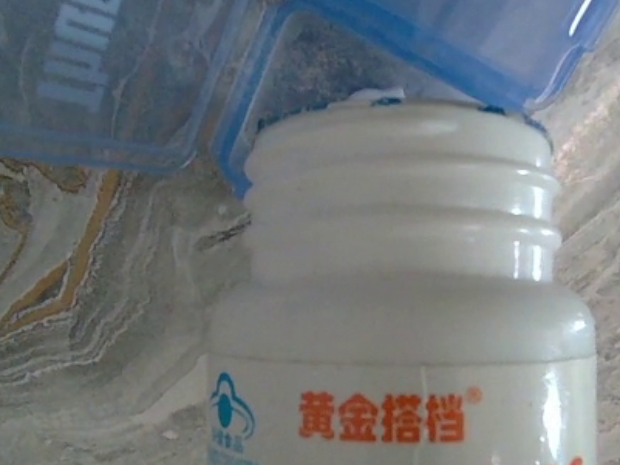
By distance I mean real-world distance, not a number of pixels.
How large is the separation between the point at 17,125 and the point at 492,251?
8.2cm

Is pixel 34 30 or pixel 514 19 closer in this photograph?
pixel 514 19

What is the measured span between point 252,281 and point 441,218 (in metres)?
0.02

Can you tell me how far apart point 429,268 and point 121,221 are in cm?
7.0

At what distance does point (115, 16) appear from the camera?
0.10 m

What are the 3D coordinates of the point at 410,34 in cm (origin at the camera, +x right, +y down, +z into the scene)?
(1.3, -2.5, 7.9)

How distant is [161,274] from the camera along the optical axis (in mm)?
117

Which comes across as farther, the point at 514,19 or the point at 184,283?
the point at 184,283

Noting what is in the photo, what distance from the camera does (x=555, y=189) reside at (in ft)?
0.22

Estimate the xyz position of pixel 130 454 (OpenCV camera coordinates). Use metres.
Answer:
(-0.038, 0.048, 0.134)

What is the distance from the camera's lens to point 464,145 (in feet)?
0.20

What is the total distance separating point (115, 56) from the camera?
0.10 metres

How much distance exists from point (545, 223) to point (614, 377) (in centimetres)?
8.3

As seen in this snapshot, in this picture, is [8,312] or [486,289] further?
[8,312]

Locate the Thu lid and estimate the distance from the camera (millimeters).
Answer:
[59,45], 101 millimeters

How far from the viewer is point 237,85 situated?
4.07 inches

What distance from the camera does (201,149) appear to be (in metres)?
0.11

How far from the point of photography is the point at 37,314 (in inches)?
4.73
